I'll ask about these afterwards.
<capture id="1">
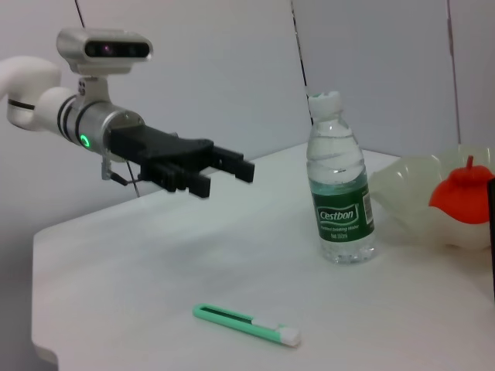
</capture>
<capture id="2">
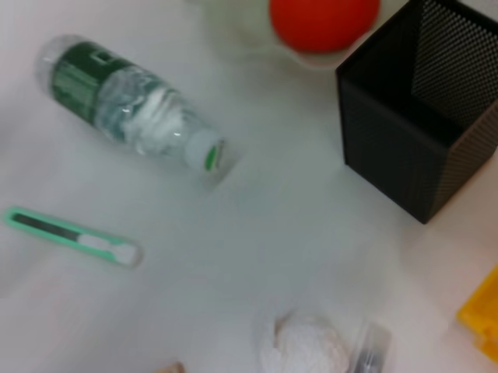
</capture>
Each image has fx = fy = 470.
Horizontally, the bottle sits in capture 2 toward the left.
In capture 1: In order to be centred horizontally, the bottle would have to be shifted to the left.
